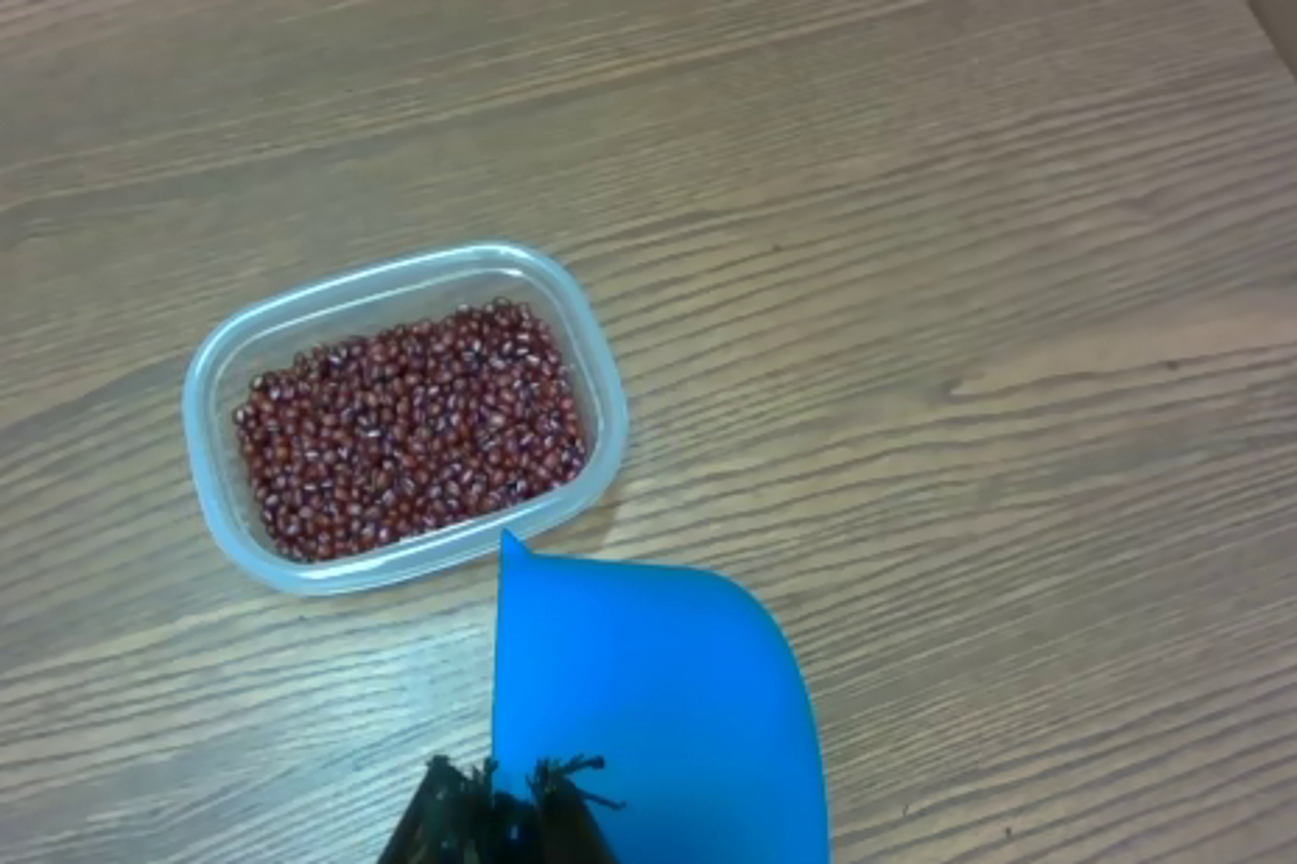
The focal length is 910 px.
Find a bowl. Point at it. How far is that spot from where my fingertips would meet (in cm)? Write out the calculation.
Where the fingertips would meet: pixel (521, 820), depth ≈ 9.5 cm
Bowl: pixel (415, 286), depth ≈ 36.2 cm
Ahead = object depth - fingertip depth = 36.2 - 9.5 = 26.7 cm
Right of the fingertips ≈ -4.3 cm
Down from the fingertips ≈ -11.5 cm
Total distance = sqrt(ahead^2 + right^2 + down^2) = sqrt(26.7^2 + (-4.3)^2 + (-11.5)^2) = 29.4 cm
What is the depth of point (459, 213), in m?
0.444
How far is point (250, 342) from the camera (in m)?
0.350
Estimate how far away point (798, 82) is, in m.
0.471
